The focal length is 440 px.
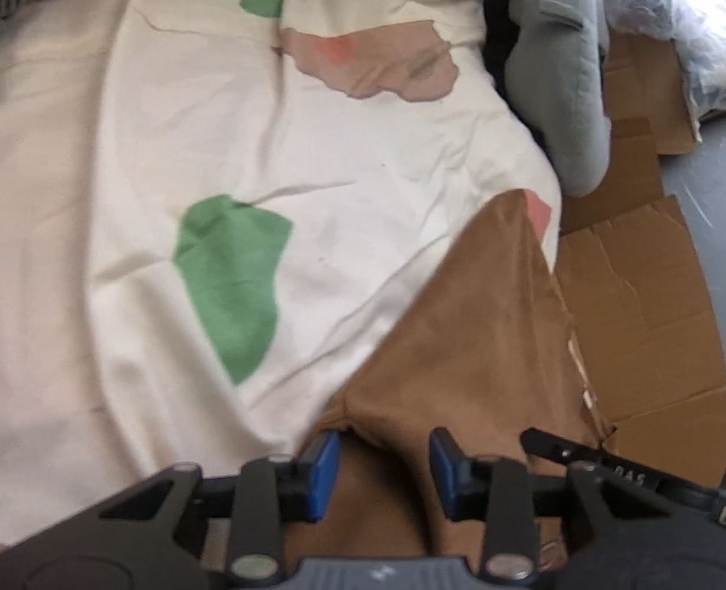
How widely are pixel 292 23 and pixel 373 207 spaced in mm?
138

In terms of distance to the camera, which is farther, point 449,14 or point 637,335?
point 637,335

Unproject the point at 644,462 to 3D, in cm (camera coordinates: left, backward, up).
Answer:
(-43.3, -52.9, -25.0)

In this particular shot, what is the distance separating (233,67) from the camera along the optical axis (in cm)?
18.3

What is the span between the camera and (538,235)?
1.172 ft

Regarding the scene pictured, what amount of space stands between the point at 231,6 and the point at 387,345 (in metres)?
0.21

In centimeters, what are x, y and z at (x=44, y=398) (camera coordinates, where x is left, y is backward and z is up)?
(8.6, -9.1, -2.5)

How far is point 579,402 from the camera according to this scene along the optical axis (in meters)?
0.40

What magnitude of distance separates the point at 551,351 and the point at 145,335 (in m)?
0.35

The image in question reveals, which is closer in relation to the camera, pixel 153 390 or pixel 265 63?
pixel 153 390

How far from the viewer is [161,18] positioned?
0.517 ft

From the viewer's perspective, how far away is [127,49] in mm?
135

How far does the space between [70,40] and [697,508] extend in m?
0.37

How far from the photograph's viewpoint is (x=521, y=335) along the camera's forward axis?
30.2 cm

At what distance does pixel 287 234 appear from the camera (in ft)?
0.56

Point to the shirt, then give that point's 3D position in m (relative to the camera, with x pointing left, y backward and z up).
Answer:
[462, 345], at (-0.056, -0.238, -0.028)

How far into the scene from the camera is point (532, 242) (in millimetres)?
332

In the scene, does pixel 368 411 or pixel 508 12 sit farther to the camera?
pixel 508 12
